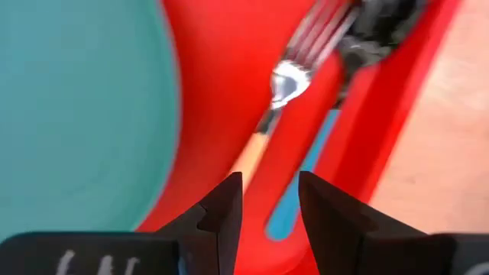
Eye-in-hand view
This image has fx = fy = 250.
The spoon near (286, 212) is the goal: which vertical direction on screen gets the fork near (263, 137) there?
Down

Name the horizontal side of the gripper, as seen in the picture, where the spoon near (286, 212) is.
Right

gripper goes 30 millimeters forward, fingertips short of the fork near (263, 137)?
Yes

